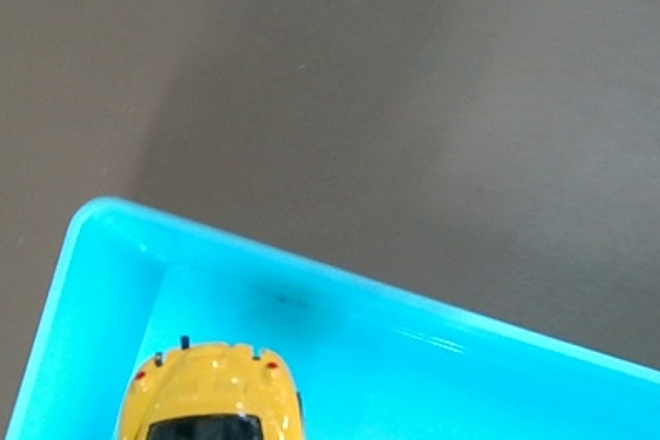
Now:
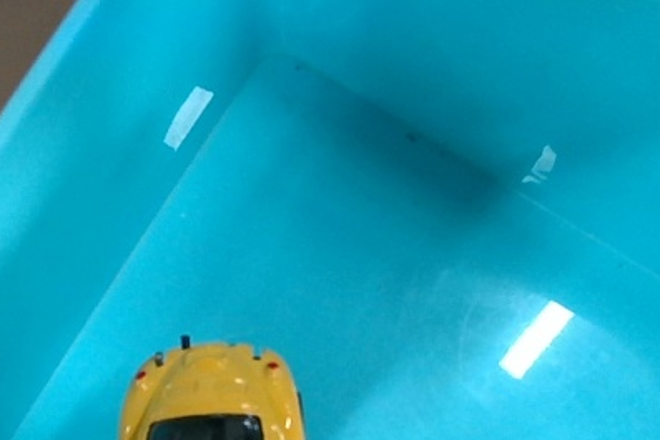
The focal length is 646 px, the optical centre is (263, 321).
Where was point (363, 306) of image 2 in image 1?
hidden
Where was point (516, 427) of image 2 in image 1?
out of view
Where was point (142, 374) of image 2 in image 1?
moved
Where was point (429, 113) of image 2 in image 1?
[284, 288]
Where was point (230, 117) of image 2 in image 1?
[153, 316]
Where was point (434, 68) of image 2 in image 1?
[271, 274]
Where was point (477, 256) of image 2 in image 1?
[346, 372]
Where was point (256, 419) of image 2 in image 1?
moved
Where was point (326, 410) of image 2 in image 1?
out of view
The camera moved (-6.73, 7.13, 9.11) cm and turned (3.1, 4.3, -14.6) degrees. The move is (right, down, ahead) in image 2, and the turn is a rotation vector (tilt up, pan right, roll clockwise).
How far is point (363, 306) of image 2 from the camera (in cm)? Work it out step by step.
Match in image 1: hidden, so can't triangulate
Depth by eye ≈ 22.4 cm
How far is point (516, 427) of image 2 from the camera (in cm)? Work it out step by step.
Match in image 1: out of view, so can't triangulate
Depth by eye ≈ 22.0 cm
